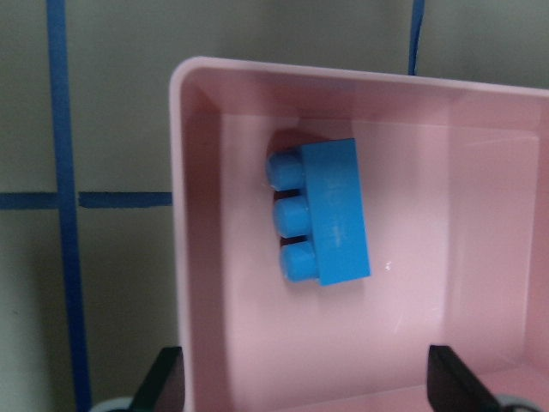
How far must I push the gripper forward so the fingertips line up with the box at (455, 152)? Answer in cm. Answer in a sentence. Along the gripper's pointing direction, the box at (455, 152) lies ahead of the fingertips by 17.1 cm.
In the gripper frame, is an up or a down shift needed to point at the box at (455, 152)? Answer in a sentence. In gripper coordinates, pointing straight at the box at (455, 152) requires the gripper to move up.
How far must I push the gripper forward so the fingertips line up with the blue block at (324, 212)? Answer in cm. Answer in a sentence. Along the gripper's pointing direction, the blue block at (324, 212) lies ahead of the fingertips by 10.5 cm.
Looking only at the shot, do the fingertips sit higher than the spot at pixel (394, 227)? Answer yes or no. No.
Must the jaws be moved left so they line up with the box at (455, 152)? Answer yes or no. no
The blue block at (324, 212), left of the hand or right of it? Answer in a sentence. Compared with the jaws, the blue block at (324, 212) is off to the right.
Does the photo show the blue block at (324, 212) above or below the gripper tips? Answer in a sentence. The blue block at (324, 212) appears above the gripper tips in the photo.
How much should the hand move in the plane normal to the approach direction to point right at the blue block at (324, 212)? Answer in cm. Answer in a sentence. The alignment correction needed for the blue block at (324, 212) in the end effector's frame is 1.8 cm right and 4.3 cm up.
